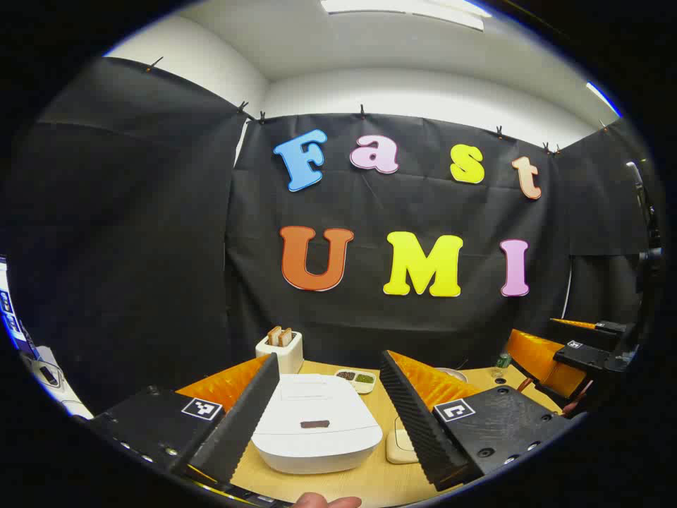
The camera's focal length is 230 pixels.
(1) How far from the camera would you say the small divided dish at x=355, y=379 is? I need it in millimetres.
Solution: 641 mm
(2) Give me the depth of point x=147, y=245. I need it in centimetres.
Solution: 53.8 cm
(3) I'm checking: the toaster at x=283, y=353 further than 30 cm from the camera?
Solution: Yes
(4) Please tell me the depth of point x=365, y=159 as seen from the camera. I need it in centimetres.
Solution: 91.4 cm
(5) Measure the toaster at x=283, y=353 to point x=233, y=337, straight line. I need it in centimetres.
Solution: 46.6 cm
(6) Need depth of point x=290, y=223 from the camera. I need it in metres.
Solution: 0.922 m
